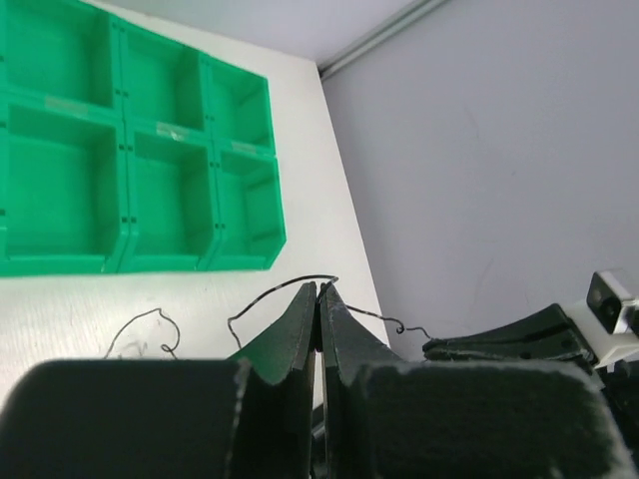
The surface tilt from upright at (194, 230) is 2°.
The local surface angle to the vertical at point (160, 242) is 88°.
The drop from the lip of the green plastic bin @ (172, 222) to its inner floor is 7.4 cm.
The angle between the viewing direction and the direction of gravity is 48°.
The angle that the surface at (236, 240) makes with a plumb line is 89°.
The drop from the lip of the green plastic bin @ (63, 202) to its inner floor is 7.4 cm.
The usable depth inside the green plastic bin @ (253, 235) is 7.6 cm.
